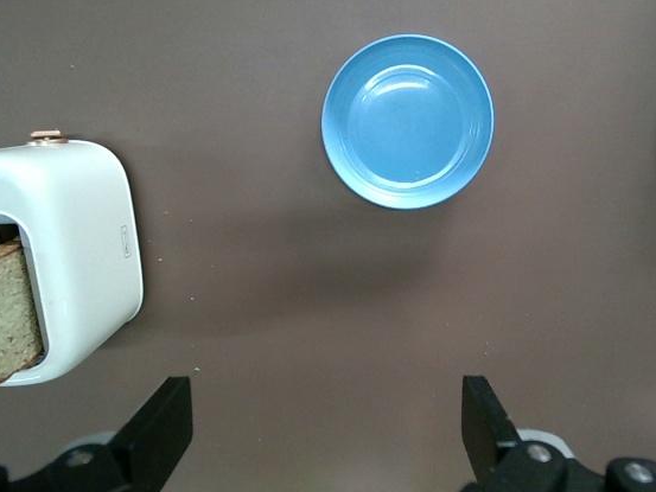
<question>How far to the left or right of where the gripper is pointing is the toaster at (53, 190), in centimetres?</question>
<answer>Left 26.9 cm.</answer>
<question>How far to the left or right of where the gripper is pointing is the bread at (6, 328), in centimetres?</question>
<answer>Left 29.7 cm.</answer>
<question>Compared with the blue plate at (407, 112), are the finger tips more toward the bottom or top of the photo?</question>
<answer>Bottom.</answer>
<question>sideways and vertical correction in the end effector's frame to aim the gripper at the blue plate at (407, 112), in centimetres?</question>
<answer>Right 6.9 cm and up 14.7 cm.</answer>
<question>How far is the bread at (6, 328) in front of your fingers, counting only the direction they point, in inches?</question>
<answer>~9.0 in.</answer>
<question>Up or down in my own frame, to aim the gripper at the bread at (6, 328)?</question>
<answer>Down.</answer>
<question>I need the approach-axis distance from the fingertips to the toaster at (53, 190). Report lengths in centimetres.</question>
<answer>~26.0 cm.</answer>
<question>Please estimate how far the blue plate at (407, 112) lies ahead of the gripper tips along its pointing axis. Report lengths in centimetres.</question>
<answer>~39.3 cm.</answer>
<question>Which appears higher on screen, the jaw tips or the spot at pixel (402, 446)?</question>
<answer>The jaw tips.</answer>
